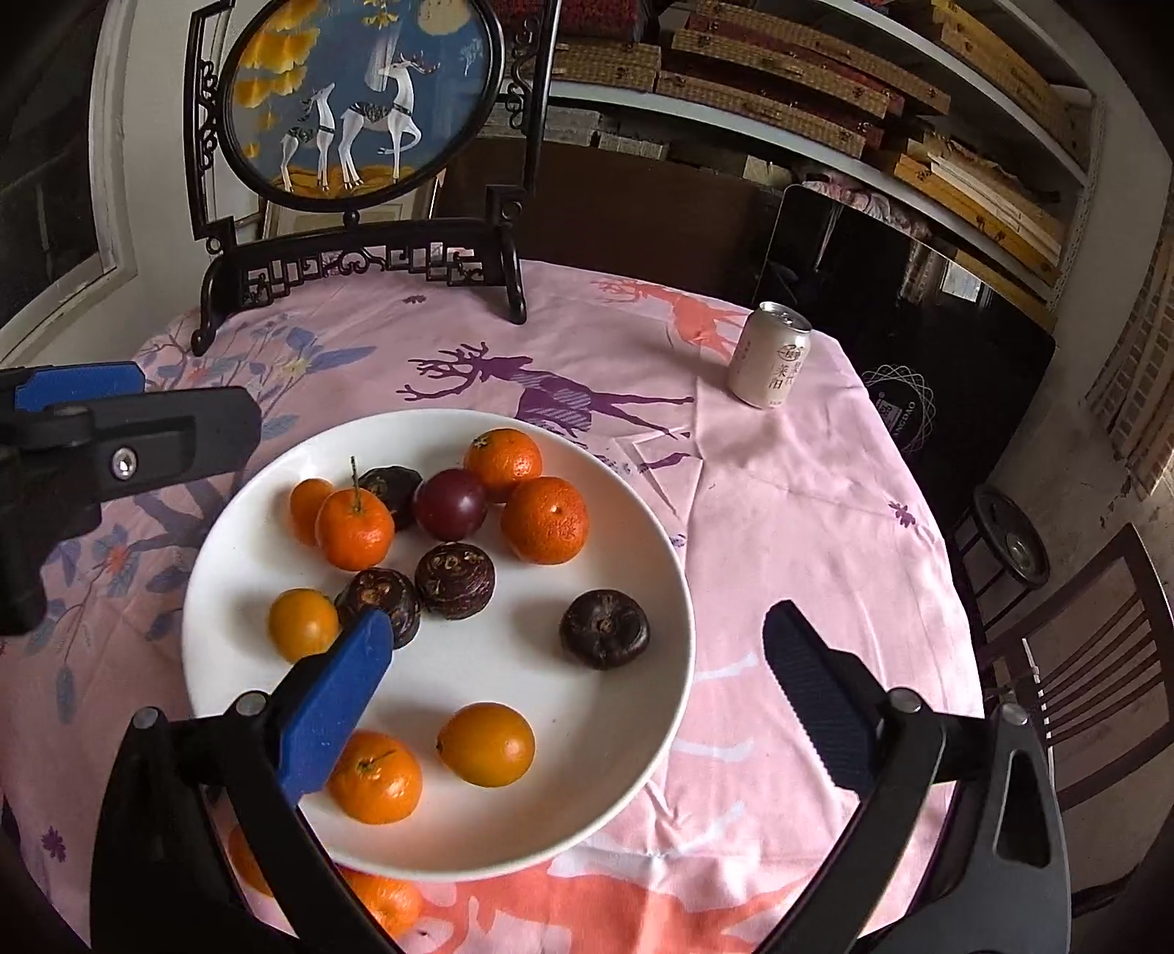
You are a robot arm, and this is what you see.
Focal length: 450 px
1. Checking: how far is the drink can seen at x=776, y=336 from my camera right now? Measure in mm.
about 352 mm
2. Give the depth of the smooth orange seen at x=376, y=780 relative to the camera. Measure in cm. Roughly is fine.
about 12 cm
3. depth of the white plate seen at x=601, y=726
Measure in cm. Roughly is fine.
about 18 cm
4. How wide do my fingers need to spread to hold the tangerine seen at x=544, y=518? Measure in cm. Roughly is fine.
about 4 cm
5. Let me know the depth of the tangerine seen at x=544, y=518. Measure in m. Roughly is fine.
about 0.22 m
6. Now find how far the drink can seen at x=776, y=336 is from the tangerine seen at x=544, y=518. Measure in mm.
about 270 mm
